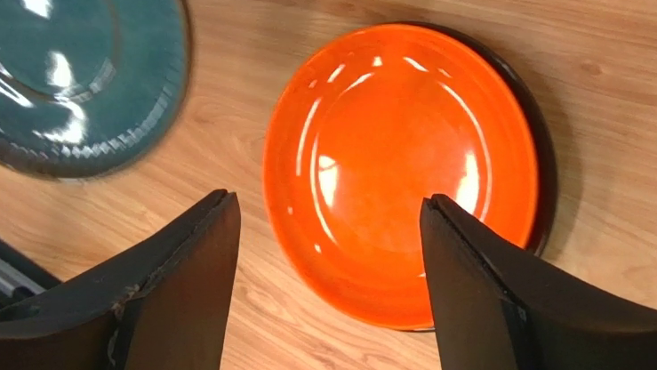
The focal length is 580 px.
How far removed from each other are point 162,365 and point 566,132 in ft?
0.766

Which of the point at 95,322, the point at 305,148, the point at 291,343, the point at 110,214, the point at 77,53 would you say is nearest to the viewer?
the point at 95,322

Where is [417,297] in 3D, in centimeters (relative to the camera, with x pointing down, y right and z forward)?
(5.7, 4.5, 29.9)

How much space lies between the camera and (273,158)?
0.326 m

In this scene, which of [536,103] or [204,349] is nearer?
[204,349]

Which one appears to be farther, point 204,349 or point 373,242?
point 373,242

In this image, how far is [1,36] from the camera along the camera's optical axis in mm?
235

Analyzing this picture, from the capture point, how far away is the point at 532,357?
0.068m

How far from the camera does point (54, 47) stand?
0.763ft

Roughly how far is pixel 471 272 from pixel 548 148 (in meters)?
0.176

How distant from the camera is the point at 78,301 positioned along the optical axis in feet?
0.265

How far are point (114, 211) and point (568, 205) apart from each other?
0.328 m

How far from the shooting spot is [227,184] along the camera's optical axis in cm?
38.3

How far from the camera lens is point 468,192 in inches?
11.03

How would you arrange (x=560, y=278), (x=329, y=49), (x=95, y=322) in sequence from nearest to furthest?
(x=95, y=322) < (x=560, y=278) < (x=329, y=49)

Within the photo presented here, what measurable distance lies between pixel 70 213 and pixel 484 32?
361mm

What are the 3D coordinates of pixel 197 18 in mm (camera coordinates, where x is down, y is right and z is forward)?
(-114, -89, 383)

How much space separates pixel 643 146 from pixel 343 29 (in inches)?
6.58

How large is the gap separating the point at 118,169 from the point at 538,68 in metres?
0.201

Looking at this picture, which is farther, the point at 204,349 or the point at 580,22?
the point at 580,22

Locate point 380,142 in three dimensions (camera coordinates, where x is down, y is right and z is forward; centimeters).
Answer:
(-2.3, 2.8, 30.7)

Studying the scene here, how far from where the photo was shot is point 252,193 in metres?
0.372

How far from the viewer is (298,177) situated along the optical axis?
327 mm
